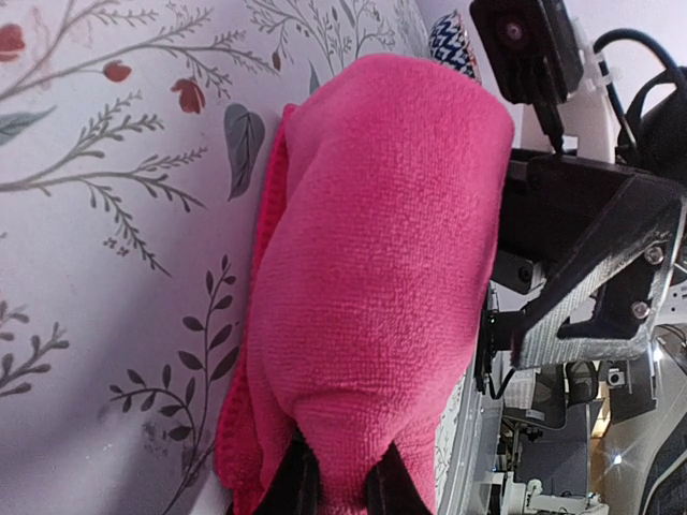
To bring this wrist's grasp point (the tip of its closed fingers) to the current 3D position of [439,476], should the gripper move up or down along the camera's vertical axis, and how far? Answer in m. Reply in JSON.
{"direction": "down", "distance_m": 0.144}

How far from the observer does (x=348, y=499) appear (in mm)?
61

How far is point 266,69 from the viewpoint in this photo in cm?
12.6

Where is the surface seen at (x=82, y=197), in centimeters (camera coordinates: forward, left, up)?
(6.5, 5.6, 1.2)

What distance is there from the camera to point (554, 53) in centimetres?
10.9

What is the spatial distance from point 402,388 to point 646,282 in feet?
0.33

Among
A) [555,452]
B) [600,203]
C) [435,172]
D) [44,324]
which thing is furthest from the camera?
[555,452]

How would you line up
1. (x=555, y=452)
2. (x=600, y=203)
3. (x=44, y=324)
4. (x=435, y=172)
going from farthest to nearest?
(x=555, y=452) → (x=600, y=203) → (x=435, y=172) → (x=44, y=324)

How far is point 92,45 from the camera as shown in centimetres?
6.5

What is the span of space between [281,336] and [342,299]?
16 mm

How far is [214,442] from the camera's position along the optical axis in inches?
3.51

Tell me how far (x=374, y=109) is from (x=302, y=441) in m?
0.08

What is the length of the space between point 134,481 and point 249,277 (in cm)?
6.8

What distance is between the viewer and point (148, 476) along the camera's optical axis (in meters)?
0.07

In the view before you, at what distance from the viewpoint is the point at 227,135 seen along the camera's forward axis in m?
0.11

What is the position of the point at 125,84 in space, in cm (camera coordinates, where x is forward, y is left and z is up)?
(7.4, 5.4, 4.2)

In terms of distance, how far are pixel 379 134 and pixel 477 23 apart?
93mm

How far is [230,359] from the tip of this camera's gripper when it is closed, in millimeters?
39

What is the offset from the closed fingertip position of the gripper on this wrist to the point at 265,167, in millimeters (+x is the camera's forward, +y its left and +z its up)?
(29, 26, 81)

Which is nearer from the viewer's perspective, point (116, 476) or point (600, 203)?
point (116, 476)

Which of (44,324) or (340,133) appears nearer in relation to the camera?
(44,324)

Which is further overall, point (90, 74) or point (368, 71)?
point (368, 71)

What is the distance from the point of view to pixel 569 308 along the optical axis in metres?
0.08

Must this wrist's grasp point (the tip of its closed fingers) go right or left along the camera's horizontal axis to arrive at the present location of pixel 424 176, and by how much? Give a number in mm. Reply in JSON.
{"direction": "right", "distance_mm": 19}

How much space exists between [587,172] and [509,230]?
0.06m

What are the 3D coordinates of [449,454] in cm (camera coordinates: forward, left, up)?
(30.2, -10.3, -19.3)

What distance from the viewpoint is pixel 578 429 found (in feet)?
9.71
